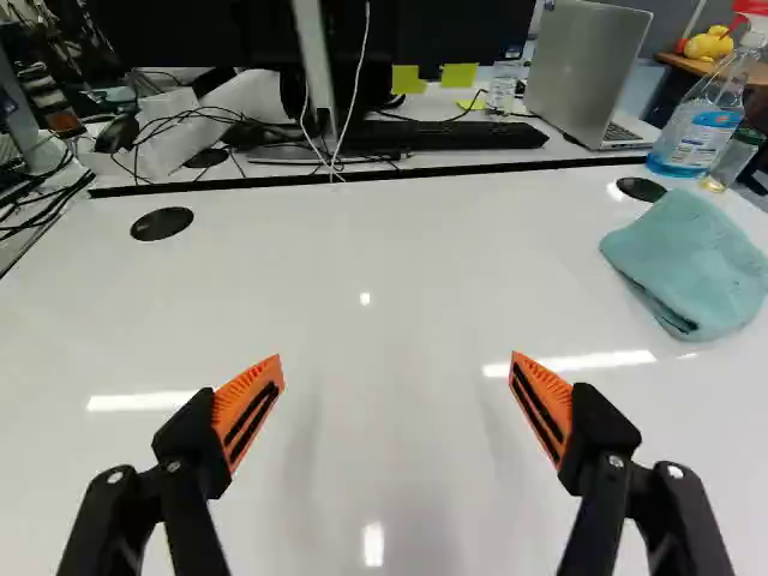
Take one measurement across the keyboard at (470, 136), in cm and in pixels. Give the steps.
Physical span ≈ 42.5 cm
Opposite edges: (346, 136), (546, 136)
Apparent span = 546 - 346 = 200 px
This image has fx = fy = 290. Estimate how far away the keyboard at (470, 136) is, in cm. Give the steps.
Distance = focal length * physical span / apparent span = 290 * 42.5 / 200 = 61.6 cm
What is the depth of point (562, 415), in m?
0.123
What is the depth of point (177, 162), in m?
0.516
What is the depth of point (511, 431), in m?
0.247
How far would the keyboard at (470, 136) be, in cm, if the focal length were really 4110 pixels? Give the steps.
Distance = focal length * physical span / apparent span = 4110 * 42.5 / 200 = 873.4 cm
